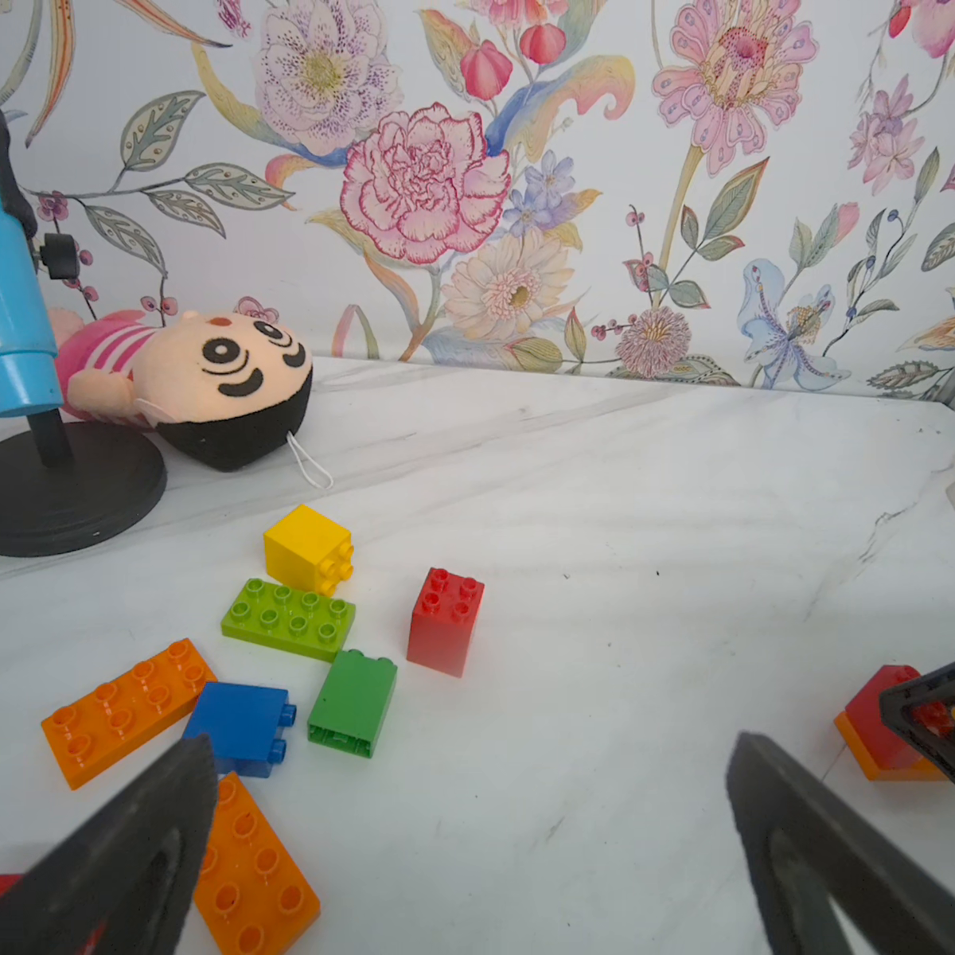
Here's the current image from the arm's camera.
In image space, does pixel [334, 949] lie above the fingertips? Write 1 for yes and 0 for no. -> 0.
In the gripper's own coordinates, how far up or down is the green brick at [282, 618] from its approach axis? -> Down by 11.1 centimetres.
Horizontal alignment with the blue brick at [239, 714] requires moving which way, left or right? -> Left.
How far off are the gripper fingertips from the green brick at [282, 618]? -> Approximately 22.0 centimetres.
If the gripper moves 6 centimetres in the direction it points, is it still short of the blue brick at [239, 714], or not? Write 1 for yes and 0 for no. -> 1
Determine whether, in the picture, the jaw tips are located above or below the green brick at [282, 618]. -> Below.
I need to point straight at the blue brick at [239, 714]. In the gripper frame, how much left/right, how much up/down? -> Left by 10.5 centimetres / down by 11.3 centimetres.
